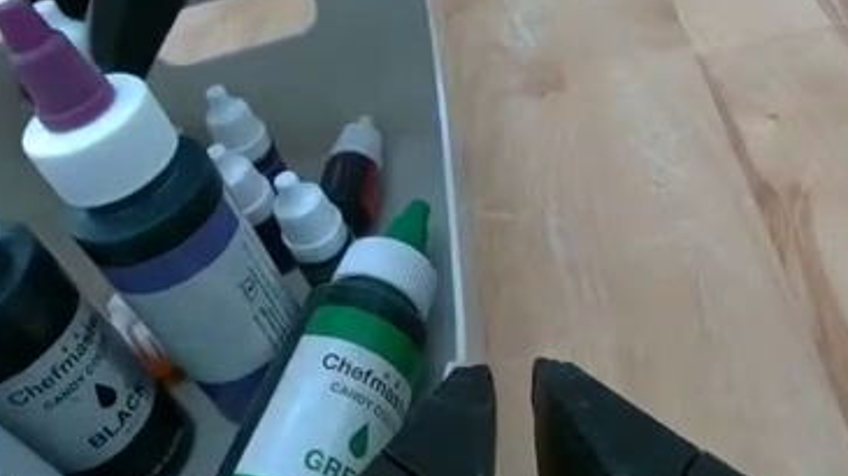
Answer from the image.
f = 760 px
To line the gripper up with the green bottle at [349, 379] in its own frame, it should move 2.9 centimetres to the left and 2.8 centimetres down.
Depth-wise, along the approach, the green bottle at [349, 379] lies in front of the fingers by 5.0 centimetres.
